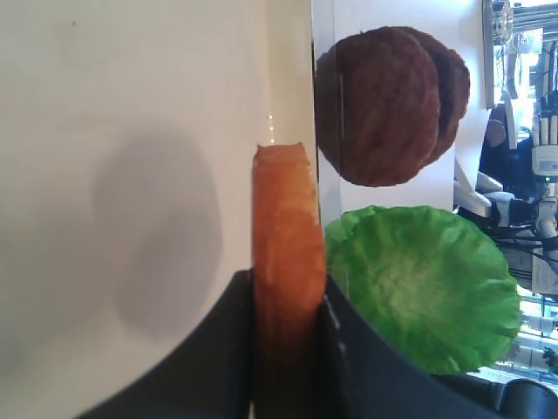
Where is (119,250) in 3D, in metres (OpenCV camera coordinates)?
(-0.065, 0.024, 0.174)

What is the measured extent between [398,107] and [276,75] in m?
0.071

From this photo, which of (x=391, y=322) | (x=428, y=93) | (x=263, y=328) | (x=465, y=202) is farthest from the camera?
(x=465, y=202)

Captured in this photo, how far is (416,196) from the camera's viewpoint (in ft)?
1.610

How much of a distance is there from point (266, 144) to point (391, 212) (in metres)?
0.100

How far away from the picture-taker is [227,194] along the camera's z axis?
22.5 cm

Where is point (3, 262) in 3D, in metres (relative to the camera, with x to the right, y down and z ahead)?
(-0.090, 0.023, 0.140)

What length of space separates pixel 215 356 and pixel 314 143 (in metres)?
0.184

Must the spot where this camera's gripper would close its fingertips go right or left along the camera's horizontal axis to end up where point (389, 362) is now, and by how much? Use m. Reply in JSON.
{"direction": "right", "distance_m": 0.018}

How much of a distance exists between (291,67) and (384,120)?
0.060m

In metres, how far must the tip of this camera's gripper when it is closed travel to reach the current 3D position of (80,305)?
0.088

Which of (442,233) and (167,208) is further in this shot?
(442,233)

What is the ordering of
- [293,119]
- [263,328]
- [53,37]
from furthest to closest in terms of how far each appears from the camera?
1. [293,119]
2. [53,37]
3. [263,328]

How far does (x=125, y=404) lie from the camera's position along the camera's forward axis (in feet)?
0.200

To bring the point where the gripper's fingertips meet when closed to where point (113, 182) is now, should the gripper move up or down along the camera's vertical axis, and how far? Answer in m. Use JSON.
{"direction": "up", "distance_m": 0.031}

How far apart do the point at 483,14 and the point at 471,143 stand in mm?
331

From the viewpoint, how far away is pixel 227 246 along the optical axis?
0.228 m

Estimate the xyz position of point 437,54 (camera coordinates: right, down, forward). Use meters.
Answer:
(0.087, -0.075, 0.238)

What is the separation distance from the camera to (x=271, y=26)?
241 millimetres

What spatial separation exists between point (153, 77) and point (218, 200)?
2.70 inches

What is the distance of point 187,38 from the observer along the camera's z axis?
19.6cm

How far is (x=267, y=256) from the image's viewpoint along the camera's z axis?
0.090 m

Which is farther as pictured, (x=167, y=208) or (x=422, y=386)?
(x=167, y=208)

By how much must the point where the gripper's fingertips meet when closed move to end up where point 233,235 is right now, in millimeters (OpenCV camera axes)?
(-26, -3, 110)

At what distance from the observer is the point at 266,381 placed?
3.55 inches

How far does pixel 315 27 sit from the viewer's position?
239mm

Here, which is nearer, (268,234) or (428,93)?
(268,234)
